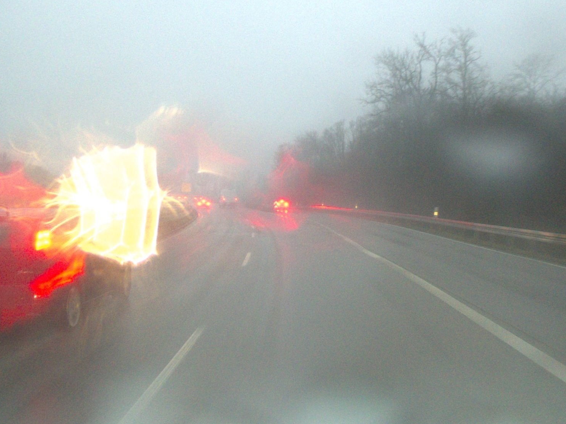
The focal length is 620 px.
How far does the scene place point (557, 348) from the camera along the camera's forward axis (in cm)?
651

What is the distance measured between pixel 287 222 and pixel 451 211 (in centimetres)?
4201

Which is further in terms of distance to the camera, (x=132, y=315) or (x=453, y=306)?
(x=453, y=306)

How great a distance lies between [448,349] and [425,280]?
18.9 ft

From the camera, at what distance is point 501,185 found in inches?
1309

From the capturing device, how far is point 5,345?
19.3 feet

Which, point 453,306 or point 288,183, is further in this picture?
point 288,183

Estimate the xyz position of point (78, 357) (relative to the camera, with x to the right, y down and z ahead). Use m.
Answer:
(-2.07, 1.41, 6.44)

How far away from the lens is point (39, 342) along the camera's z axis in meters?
6.51

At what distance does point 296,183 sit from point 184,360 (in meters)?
68.0

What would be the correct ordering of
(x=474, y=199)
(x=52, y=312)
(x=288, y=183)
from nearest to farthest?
(x=52, y=312) < (x=474, y=199) < (x=288, y=183)

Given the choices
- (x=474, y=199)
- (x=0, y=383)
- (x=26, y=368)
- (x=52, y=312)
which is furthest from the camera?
(x=474, y=199)

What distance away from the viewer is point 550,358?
618 centimetres

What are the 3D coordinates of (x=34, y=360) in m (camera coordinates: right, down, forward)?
(-2.44, 1.39, 6.26)

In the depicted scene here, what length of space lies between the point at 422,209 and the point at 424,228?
3.41 ft

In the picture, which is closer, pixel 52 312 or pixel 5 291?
pixel 5 291

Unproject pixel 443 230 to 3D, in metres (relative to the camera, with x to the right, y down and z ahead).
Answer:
(8.70, 0.98, 33.12)

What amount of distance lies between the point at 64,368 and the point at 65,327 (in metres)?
1.16

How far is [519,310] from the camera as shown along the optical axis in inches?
350

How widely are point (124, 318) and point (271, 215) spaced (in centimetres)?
6565

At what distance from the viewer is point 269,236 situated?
73969mm

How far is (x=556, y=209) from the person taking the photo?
26711 mm

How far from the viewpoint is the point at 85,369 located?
6096mm
